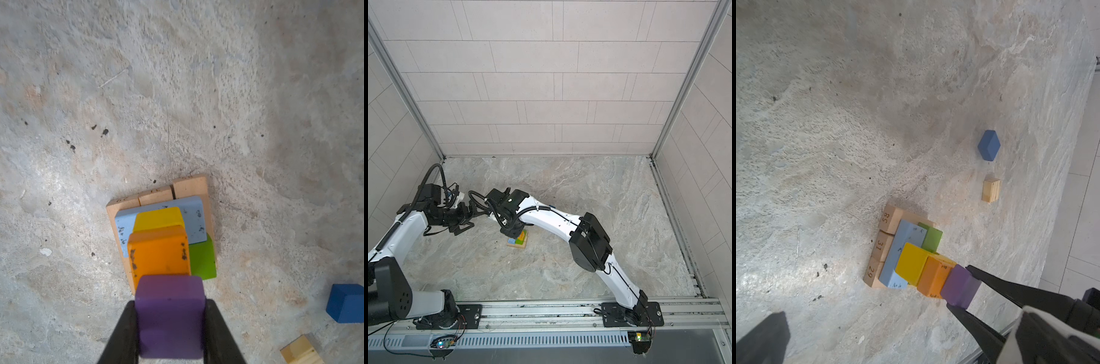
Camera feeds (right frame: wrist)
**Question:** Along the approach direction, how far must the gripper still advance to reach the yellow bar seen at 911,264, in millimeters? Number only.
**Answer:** 109

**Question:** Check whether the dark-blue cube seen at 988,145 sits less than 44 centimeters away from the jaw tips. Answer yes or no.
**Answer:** yes

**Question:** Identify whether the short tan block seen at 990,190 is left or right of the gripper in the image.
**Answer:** right

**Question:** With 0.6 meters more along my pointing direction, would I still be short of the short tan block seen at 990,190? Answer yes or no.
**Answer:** no

